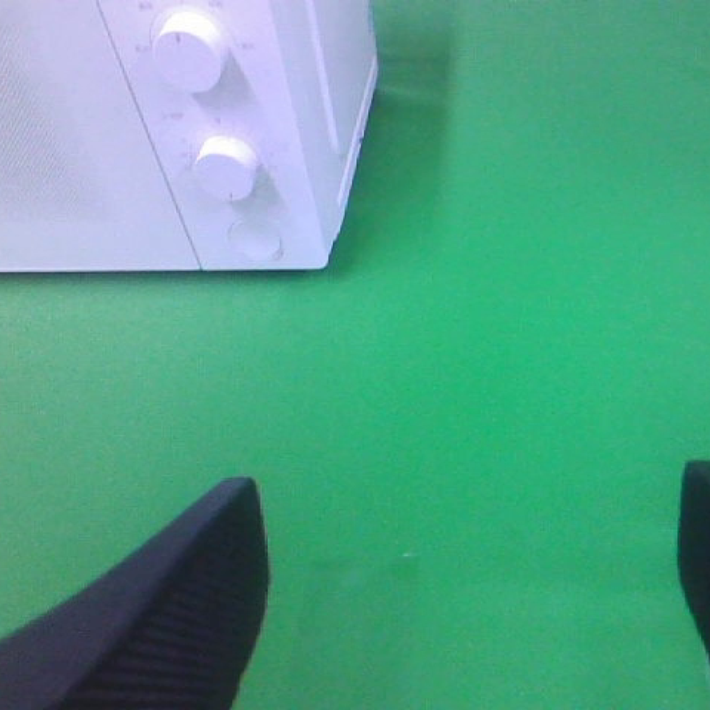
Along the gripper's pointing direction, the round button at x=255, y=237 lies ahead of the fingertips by 0.397 m.
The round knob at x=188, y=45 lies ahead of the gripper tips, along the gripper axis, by 0.322 m.
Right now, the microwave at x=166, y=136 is 0.403 m from the gripper tips.
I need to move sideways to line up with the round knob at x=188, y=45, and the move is 0.135 m left.
